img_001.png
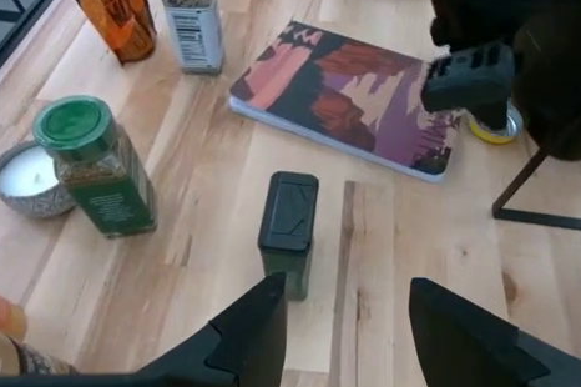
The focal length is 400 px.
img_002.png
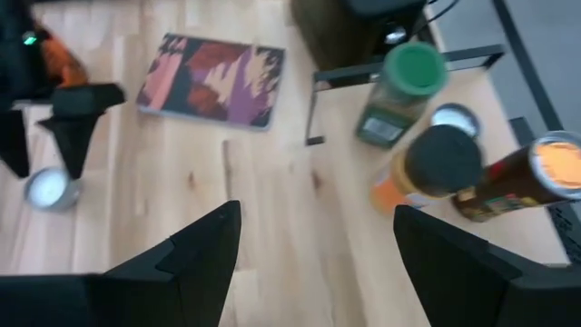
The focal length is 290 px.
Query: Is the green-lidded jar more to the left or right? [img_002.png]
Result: right
